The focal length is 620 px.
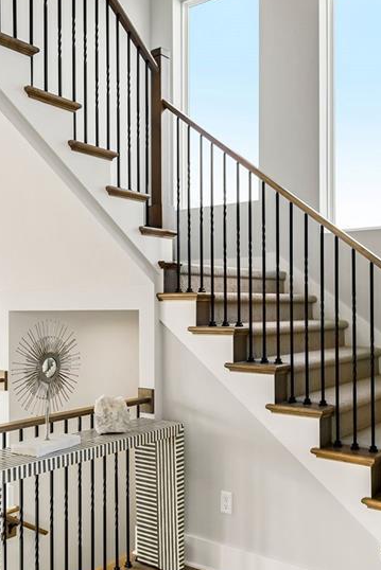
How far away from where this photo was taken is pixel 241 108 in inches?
209

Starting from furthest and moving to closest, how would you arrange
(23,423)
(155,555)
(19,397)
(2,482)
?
(19,397)
(155,555)
(23,423)
(2,482)

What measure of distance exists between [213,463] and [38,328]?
199 centimetres

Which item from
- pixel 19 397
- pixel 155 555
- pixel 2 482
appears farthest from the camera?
pixel 19 397

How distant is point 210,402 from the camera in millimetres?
3501

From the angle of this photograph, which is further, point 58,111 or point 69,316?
point 69,316

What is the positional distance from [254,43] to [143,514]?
377 centimetres

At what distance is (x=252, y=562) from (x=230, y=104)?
3.68m

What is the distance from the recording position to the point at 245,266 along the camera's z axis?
506 cm

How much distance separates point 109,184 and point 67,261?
2.37 feet

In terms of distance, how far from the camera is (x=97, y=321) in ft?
16.7

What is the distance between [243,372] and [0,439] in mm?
2412

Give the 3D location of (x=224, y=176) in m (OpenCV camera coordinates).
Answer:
(0.20, -0.65, 3.76)

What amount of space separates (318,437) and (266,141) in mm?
2750

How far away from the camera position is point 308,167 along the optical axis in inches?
186

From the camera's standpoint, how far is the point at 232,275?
13.5 feet

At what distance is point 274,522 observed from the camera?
10.7 feet

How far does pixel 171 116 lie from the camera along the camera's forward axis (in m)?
5.74

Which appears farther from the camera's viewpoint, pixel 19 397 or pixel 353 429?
pixel 19 397

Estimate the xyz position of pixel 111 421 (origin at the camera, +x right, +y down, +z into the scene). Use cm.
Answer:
(-40, 70, 322)

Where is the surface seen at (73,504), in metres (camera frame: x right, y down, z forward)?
(-0.91, 1.73, 4.88)

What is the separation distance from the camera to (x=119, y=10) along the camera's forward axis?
135 inches

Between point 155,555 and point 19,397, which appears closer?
point 155,555
